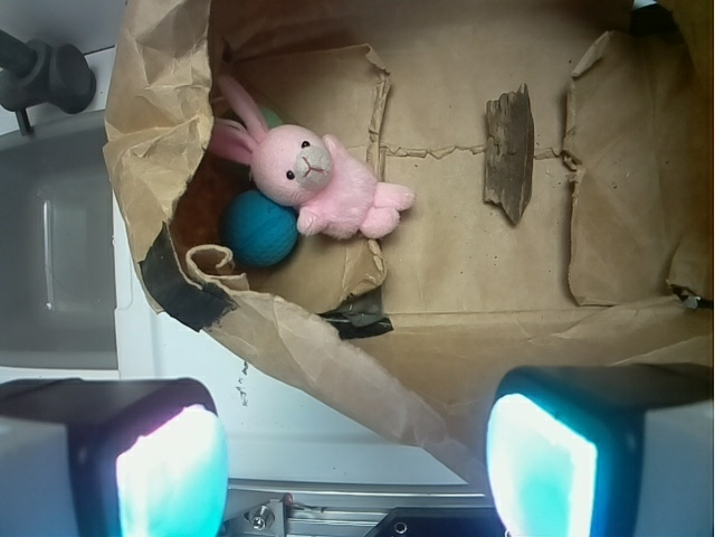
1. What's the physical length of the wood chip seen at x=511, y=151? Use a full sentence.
In real life, the wood chip seen at x=511, y=151 is about 2.6 in long.
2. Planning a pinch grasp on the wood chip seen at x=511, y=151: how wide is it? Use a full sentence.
The real-world width of the wood chip seen at x=511, y=151 is close to 1.0 in.
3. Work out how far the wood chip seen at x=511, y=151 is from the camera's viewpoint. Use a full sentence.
The distance from the camera to the wood chip seen at x=511, y=151 is 7.4 in.
